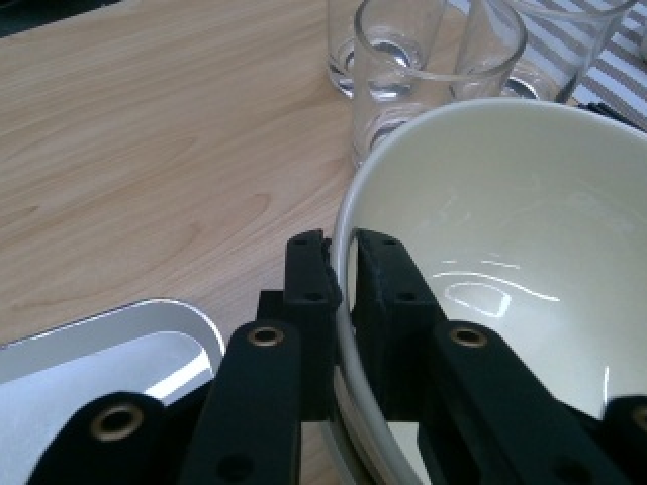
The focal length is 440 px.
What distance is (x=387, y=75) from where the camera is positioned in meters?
0.184

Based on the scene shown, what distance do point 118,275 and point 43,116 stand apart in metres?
0.141

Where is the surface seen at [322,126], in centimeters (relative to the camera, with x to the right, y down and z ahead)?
(-0.1, -7.3, 27.7)

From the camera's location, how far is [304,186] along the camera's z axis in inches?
9.87

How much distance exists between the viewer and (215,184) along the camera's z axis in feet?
0.818

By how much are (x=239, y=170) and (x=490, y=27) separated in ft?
0.487

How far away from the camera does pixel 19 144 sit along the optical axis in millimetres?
262

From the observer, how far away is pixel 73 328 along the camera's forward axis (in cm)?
17.6

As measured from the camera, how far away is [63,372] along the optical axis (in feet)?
0.601

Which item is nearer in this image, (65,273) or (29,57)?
(65,273)

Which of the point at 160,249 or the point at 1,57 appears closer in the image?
the point at 160,249

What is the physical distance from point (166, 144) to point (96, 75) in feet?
0.297

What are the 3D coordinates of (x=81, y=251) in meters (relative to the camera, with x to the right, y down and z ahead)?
(-0.127, 0.005, 0.223)

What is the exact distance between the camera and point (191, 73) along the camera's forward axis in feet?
0.987

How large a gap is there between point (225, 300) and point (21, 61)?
0.827ft

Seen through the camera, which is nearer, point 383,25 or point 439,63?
point 383,25

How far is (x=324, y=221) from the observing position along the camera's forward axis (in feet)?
0.784

